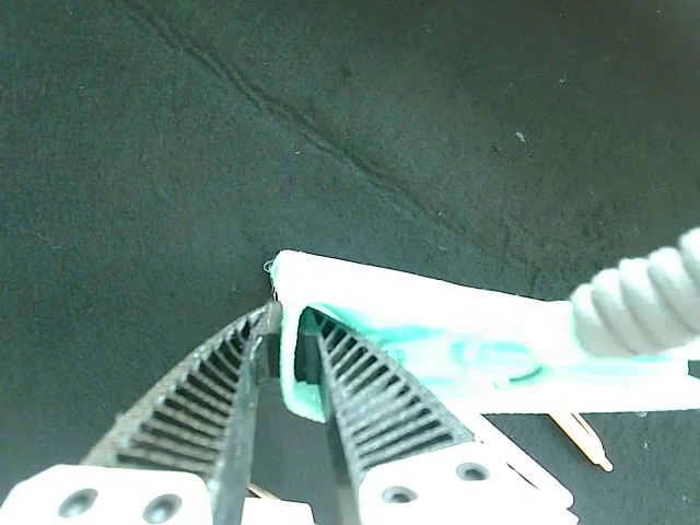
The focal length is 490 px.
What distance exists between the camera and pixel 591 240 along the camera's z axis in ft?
0.887

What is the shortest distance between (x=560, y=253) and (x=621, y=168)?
56 millimetres

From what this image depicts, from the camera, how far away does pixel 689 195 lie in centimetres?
25.7

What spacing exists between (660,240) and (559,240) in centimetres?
4.9

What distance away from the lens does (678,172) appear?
26.0 cm

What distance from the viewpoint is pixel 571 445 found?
0.266m

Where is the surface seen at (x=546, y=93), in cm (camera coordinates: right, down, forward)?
(11.3, -9.7, 28.5)

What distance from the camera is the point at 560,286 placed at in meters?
0.271

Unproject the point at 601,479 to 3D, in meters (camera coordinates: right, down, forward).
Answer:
(0.132, 0.114, 0.260)

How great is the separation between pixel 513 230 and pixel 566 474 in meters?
0.135

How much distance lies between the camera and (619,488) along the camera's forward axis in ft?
0.844

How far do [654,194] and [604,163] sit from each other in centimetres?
3.0

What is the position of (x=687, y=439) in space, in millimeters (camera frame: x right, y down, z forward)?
(171, 89, 250)

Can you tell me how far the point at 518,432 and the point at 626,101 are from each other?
0.191m

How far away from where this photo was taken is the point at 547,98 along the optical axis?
285 millimetres

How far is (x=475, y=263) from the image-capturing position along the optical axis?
284 mm

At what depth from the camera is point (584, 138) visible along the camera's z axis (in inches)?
10.89

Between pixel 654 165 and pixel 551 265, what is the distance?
7.4 centimetres
